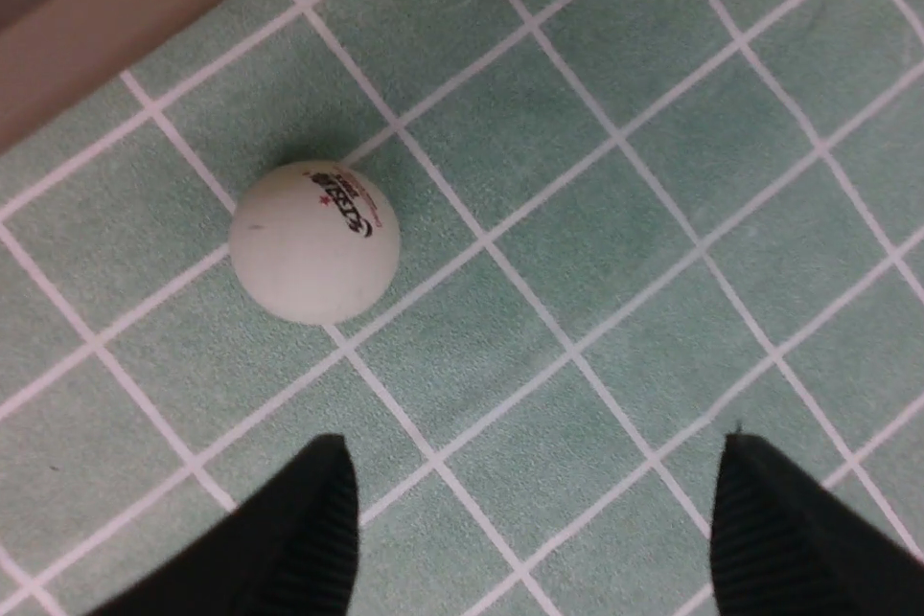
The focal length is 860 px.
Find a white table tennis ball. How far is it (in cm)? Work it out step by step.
Location: (313, 240)
Edge pixels: (228, 242), (399, 242)
Span in pixels = 399 - 228 = 171 px
Physical span ≈ 3.9 cm
Distance from the camera = focal length · physical span / span in pixels = 860 · 3.9 / 171 = 19.6 cm
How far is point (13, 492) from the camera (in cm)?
21.4
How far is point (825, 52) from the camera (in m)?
0.26
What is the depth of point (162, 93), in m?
0.23
